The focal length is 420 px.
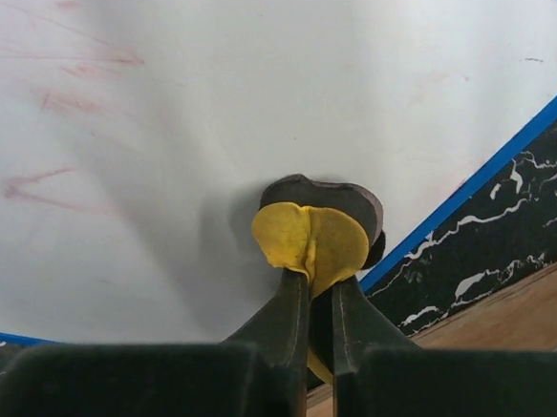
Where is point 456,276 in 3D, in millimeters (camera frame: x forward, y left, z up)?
(259, -117, -44)

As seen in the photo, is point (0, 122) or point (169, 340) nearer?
point (0, 122)

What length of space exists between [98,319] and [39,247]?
0.040m

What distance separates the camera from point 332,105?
0.703ft

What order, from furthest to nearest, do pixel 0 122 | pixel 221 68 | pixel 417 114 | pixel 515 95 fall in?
pixel 515 95 > pixel 417 114 > pixel 221 68 > pixel 0 122

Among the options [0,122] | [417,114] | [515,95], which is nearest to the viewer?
[0,122]

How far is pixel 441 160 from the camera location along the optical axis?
0.790 ft

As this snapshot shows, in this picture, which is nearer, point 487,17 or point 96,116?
point 96,116

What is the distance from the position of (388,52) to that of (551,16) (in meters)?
0.128

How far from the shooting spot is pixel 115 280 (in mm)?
195

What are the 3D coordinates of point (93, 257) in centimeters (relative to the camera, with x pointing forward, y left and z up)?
(19.1, 8.0, -2.2)

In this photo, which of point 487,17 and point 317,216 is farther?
point 487,17

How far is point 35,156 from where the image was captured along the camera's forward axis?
17.9cm

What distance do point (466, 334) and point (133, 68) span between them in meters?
0.241

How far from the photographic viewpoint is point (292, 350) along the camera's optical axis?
7.4 centimetres

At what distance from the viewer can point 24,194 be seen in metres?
0.180

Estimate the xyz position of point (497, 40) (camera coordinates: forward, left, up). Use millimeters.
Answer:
(240, -134, 103)

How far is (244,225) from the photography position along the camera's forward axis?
21.0 centimetres

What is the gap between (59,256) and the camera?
187mm

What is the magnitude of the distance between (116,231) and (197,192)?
0.128 feet

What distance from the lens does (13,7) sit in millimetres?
169

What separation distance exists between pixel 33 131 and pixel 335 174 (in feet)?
0.444

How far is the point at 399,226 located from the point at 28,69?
19.2 centimetres
